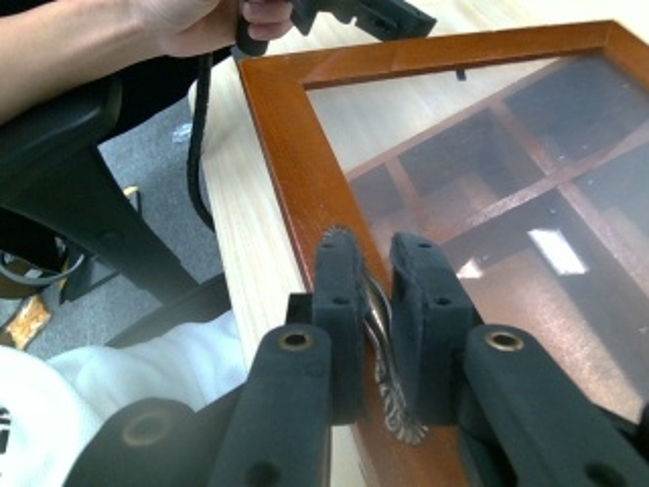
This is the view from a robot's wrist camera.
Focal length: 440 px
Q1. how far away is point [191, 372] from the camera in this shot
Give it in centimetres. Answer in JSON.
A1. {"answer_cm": 37.6}

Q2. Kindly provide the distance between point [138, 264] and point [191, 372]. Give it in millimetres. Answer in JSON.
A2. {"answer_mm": 188}

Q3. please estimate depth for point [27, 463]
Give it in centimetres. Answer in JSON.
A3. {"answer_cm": 28.9}

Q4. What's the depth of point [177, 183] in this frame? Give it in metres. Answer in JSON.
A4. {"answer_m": 1.620}

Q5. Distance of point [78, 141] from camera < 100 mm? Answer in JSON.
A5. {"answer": false}

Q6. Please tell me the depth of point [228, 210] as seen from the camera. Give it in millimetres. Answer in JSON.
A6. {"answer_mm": 361}

